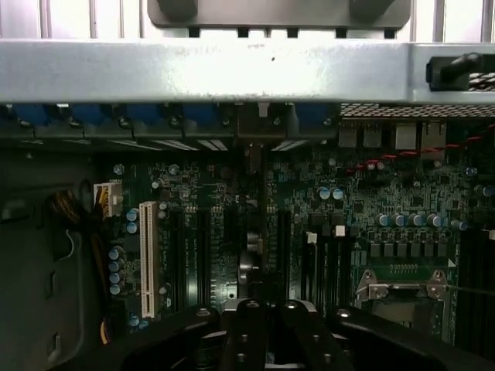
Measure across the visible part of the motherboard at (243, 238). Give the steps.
True size ≈ 27.7 cm
Endpoints: (111, 243), (465, 232)
Size in pixels = sqrt((465 - 111)^2 + (243 - 232)^2) = 354 px
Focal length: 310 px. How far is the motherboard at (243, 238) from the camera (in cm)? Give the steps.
Distance = focal length * true size / size in pixels = 310 * 27.7 / 354 = 24.3 cm
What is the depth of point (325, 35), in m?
0.247
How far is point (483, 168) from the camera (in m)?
0.234
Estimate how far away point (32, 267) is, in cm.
16.3
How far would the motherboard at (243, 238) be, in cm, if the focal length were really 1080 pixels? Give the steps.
Distance = focal length * true size / size in pixels = 1080 * 27.7 / 354 = 84.5 cm
